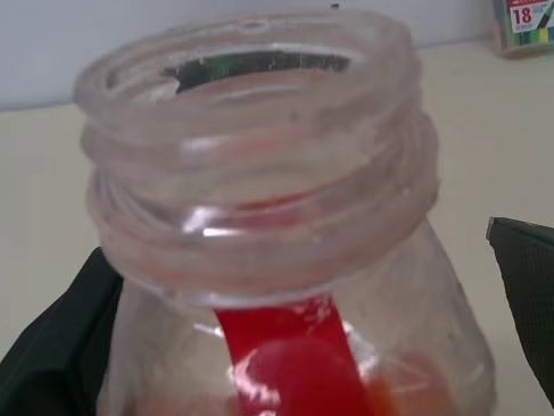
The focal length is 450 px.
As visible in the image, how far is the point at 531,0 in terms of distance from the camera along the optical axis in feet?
1.445

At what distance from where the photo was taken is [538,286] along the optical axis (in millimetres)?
79

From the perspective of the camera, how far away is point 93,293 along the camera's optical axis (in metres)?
0.070

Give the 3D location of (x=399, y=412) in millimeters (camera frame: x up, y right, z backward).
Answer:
(-43, 26, -94)

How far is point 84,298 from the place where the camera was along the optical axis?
0.229 feet

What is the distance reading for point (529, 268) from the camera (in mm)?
82

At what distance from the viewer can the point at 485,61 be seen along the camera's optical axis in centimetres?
46.8

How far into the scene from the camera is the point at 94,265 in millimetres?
77

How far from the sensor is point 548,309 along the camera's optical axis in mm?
76

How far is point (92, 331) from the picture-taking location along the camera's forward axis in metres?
0.066
